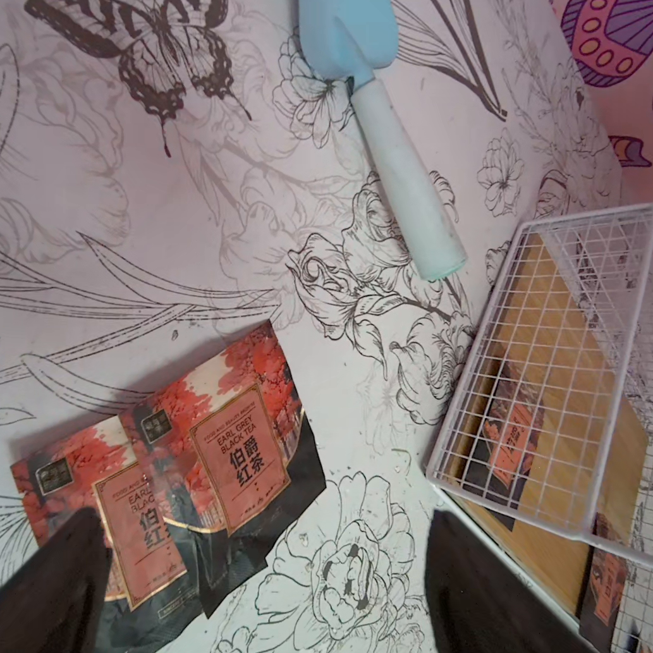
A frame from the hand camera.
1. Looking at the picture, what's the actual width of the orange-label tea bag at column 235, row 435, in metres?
Around 0.034 metres
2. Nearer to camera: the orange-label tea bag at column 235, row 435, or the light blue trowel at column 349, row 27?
The orange-label tea bag
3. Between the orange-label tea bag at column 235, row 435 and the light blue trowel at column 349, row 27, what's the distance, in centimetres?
Around 20.2 centimetres
